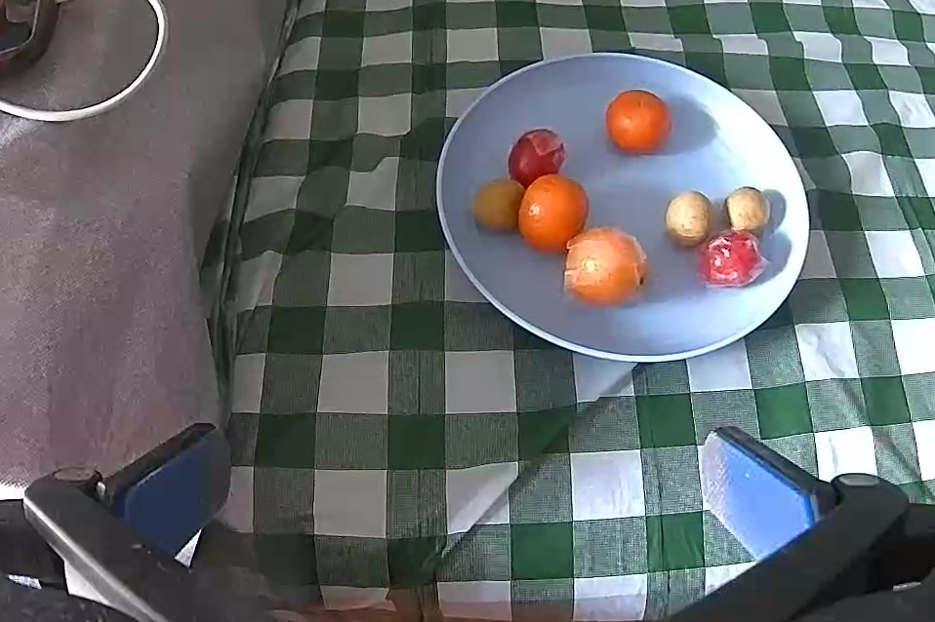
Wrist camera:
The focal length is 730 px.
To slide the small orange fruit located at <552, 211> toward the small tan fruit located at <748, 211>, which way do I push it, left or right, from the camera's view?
Right.

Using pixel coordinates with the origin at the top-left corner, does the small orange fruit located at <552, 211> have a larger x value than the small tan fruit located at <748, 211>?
No.

